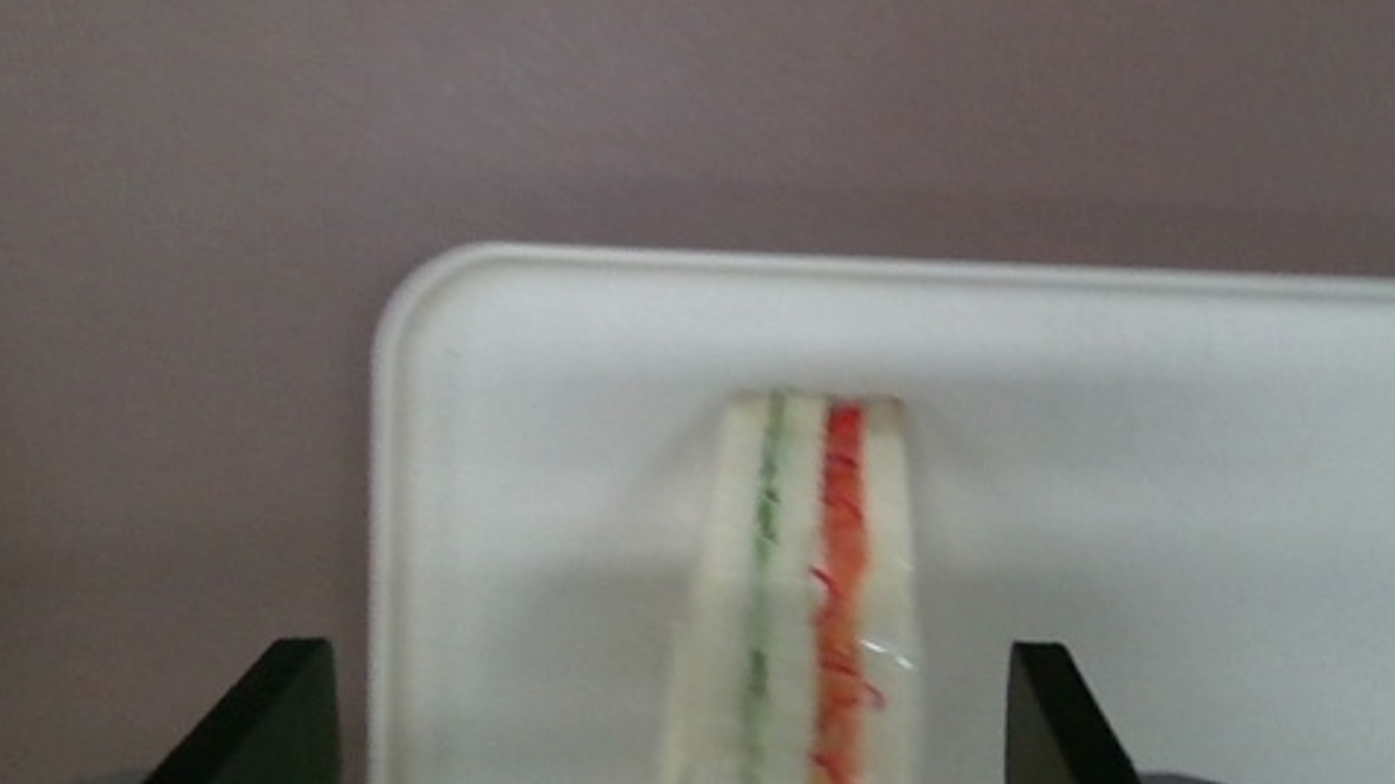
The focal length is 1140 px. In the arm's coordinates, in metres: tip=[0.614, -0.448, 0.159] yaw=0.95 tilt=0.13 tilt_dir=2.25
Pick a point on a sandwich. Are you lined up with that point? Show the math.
Sandwich: at (800, 700)
Going straight down, the gripper lands at: (701, 452)
Gap right in the image: about 0.023 m
Gap up in the image: about -0.044 m
Image right, in the arm's axes = (cos(yaw), sin(yaw)) = (cos(0.95), sin(0.95)) = (0.582, 0.813)
Image up, in the arm's axes = (-sin(yaw), cos(yaw)) = (-0.813, 0.582)
Move = gap right * image right + gap up * image up = 0.023 * (0.582, 0.813) + (-0.044) * (-0.813, 0.582) = (0.049, -0.007) m
Goal = tip + move = (0.614, -0.448) + (0.049, -0.007) = (0.663, -0.455) m
Distance to move = sqrt(0.049^2 + (-0.007)^2) = 0.049 m
Lined up (within 0.02 m)? 0.049 >= 0.02, so no
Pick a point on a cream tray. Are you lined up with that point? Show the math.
Cream tray: at (1287, 453)
Going straight down, the gripper lands at: (701, 452)
Gap right in the image: about 0.168 m
Gap up in the image: about -0.004 m
Image right, in the arm's axes = (cos(yaw), sin(yaw)) = (cos(0.95), sin(0.95)) = (0.582, 0.813)
Image up, in the arm's axes = (-sin(yaw), cos(yaw)) = (-0.813, 0.582)
Move = gap right * image right + gap up * image up = 0.168 * (0.582, 0.813) + (-0.004) * (-0.813, 0.582) = (0.101, 0.134) m
Goal = tip + move = (0.614, -0.448) + (0.101, 0.134) = (0.715, -0.314) m
Distance to move = sqrt(0.101^2 + 0.134^2) = 0.168 m
Lined up (within 0.02 m)? 0.168 >= 0.02, so no
